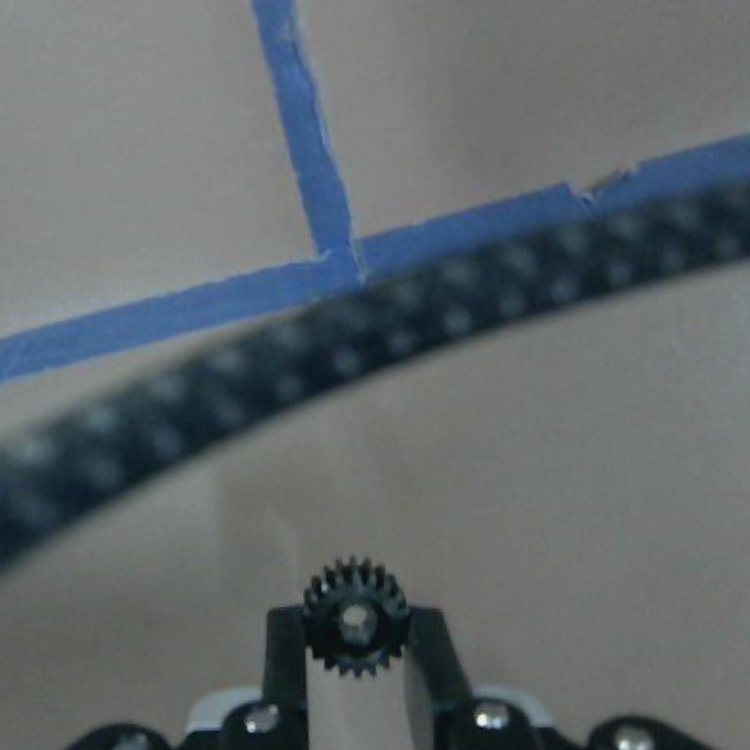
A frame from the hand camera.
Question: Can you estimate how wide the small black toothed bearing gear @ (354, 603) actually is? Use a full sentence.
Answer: The breadth of the small black toothed bearing gear @ (354, 603) is about 2.1 cm.

